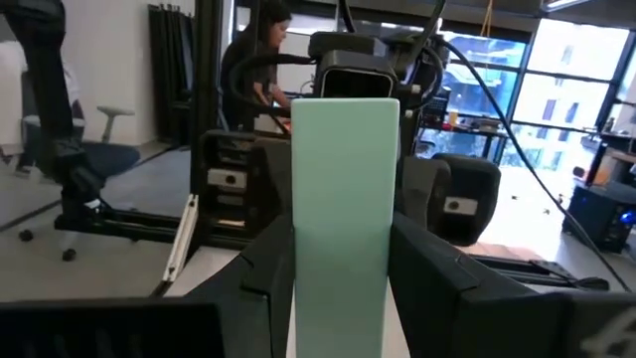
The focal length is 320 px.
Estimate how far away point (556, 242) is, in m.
2.830
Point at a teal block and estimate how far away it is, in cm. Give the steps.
Location: (341, 219)
Endpoints: (294, 227), (390, 227)
Size in the image = 390 - 294 = 96 px
Actual size: about 2.8 cm
Depth = focal length * actual size / size in the image = 320 * 2.8 / 96 = 9.3 cm
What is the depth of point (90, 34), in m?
3.013
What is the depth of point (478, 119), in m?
3.938
